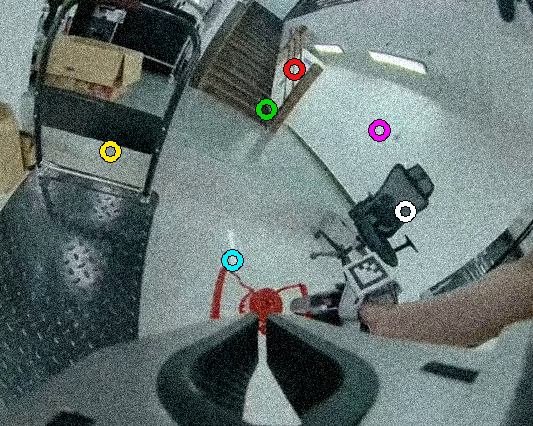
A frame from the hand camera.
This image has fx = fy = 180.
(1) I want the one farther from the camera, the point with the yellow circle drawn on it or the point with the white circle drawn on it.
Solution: point with the white circle drawn on it
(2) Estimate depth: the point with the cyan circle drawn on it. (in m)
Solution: 0.99
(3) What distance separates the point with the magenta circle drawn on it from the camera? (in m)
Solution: 2.55
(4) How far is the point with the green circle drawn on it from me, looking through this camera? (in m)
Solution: 2.88
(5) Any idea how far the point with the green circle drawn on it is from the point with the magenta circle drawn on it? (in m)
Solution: 1.95
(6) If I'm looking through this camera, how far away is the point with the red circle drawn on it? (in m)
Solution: 2.89
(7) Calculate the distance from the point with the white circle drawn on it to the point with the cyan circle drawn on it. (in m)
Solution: 1.60
